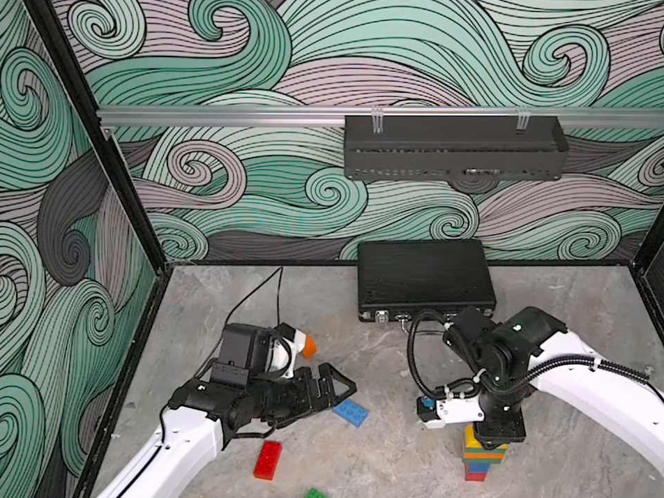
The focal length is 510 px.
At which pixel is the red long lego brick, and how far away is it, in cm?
(270, 452), 90.9 cm
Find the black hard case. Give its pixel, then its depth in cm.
(394, 280), 113.4 cm
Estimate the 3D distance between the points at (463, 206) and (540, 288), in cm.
26.6
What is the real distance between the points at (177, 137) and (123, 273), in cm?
32.6
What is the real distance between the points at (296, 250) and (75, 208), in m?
0.473
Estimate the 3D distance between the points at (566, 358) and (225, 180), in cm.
84.2
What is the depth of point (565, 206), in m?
1.162
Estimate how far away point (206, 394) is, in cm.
59.5
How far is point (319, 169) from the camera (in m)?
1.091
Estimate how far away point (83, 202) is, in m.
0.975
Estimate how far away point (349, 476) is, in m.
0.900
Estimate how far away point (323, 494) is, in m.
0.876
